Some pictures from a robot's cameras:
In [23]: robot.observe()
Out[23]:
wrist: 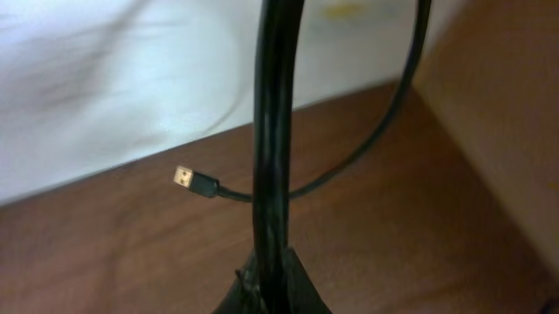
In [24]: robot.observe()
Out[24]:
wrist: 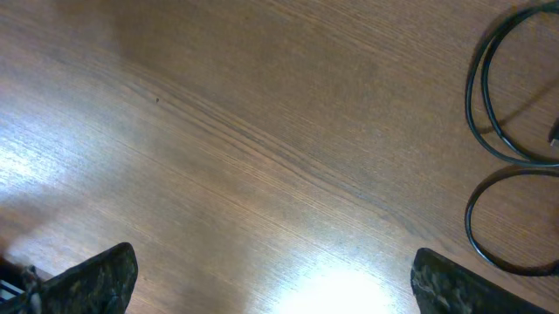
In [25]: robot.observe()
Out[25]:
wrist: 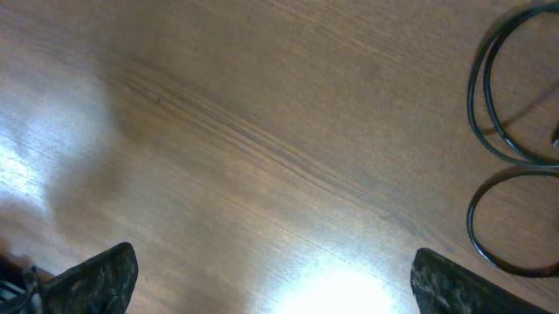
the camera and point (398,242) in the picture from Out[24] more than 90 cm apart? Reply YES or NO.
NO
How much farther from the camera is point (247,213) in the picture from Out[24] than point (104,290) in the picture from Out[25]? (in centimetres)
30.4 cm
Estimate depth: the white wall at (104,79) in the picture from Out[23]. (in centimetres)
25.0 cm
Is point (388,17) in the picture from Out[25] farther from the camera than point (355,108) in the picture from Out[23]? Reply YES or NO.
NO
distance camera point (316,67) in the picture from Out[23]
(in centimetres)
36.2 cm
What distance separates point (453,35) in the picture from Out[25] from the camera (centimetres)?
33.6 cm
